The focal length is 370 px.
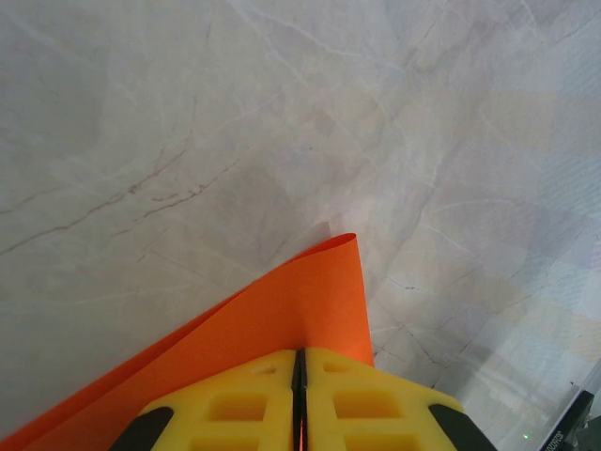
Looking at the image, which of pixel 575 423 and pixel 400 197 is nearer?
pixel 400 197

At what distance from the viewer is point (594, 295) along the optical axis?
29.4 centimetres

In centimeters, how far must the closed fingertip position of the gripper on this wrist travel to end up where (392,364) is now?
4.6

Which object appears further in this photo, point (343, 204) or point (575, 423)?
point (575, 423)

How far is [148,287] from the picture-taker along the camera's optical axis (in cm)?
6.3

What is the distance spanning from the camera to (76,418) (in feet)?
0.202

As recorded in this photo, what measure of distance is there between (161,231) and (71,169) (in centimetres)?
1.6

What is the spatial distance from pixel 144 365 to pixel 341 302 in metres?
0.048

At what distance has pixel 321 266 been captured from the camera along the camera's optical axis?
8.6 cm

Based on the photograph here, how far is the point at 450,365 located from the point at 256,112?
14.0cm

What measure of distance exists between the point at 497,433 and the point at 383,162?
238 millimetres

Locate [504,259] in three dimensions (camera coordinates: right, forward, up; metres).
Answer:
(0.090, 0.157, -0.014)

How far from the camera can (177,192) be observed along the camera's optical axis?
61 millimetres

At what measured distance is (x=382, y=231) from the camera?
0.323ft

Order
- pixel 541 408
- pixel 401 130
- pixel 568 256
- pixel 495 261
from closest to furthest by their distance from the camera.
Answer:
pixel 401 130 < pixel 495 261 < pixel 568 256 < pixel 541 408

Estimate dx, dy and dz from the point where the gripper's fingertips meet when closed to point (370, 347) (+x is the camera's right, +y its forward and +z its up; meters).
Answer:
(0.021, 0.014, 0.000)

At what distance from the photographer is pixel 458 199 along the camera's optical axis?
118 mm

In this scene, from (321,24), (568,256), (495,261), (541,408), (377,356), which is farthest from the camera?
(541,408)

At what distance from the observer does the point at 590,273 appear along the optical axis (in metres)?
0.263

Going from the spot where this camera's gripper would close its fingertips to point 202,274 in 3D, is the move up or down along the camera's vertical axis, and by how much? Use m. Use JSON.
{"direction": "up", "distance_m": 0.026}

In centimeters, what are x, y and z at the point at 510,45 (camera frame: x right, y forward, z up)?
(6.5, 10.9, 5.4)

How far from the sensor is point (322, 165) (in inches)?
3.09

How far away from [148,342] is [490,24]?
116mm

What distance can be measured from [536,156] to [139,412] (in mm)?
160

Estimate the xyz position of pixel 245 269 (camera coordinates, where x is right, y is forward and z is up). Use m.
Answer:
(-0.010, 0.075, -0.009)

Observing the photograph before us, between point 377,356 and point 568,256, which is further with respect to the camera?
point 568,256

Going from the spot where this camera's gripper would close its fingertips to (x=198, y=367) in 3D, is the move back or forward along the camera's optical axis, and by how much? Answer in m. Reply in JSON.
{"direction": "back", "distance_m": 0.020}
